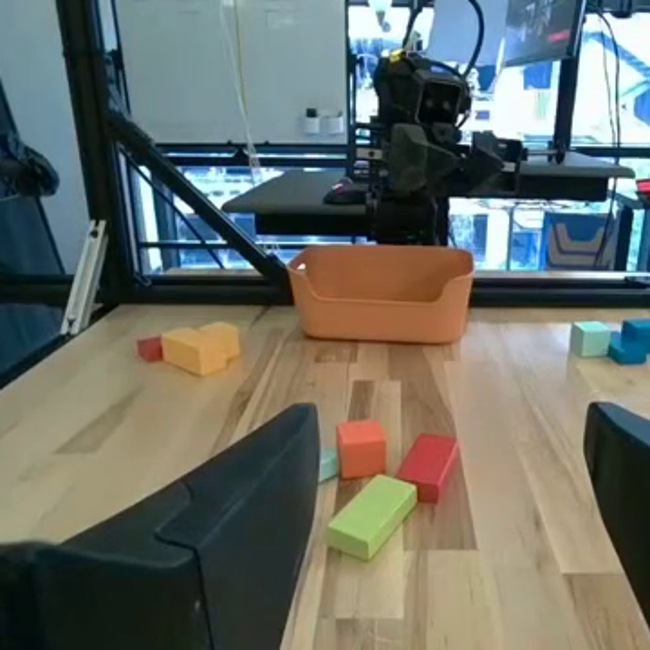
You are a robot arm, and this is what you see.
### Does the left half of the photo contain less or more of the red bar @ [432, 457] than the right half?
Less.

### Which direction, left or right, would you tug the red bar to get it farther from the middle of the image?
Right.

